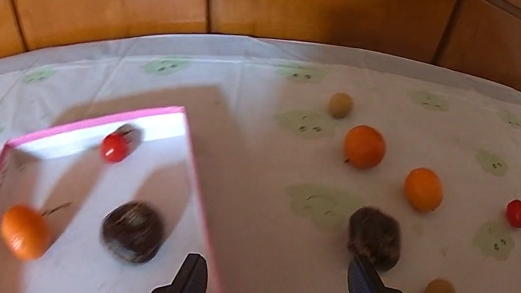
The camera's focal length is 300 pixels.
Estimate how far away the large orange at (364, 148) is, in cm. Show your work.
Physical size ≈ 3.9 cm
Edge pixels: (364, 125), (364, 168)
Size in pixels = 168 - 125 = 43 px
Depth = focal length · physical size / size in pixels = 300 · 3.9 / 43 = 27.2 cm
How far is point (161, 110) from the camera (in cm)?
24.4
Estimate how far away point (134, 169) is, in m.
0.233
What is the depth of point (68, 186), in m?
0.213
